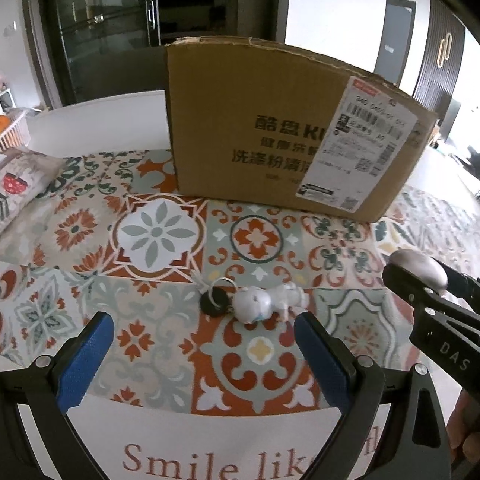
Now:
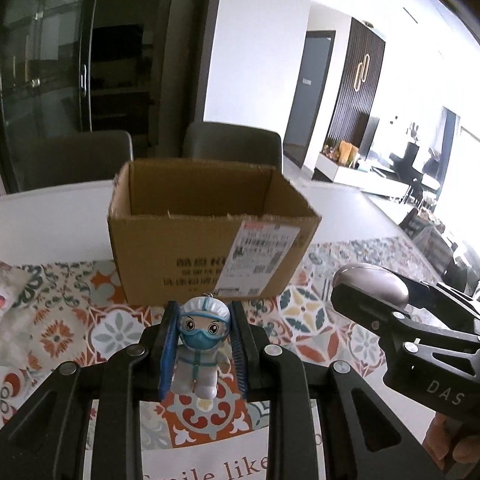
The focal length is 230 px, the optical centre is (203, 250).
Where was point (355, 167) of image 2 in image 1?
[435, 147]
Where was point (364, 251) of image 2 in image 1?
[453, 214]
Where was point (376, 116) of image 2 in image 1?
[458, 100]
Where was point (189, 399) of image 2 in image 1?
[238, 339]
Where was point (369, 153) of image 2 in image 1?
[448, 140]
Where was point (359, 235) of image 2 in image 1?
[448, 198]
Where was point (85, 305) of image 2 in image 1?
[122, 192]
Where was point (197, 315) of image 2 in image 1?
moved
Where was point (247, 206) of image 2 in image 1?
hidden
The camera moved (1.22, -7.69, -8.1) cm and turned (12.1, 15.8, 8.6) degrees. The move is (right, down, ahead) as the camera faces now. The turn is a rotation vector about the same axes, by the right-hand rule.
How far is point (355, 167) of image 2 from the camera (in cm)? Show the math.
Same point in image 1: (435, 147)
Lens distortion: too large to triangulate
Estimated depth ≈ 220.3 cm
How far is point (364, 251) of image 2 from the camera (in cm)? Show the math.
Same point in image 1: (453, 214)
Lens distortion: too large to triangulate
Estimated depth ≈ 46.2 cm
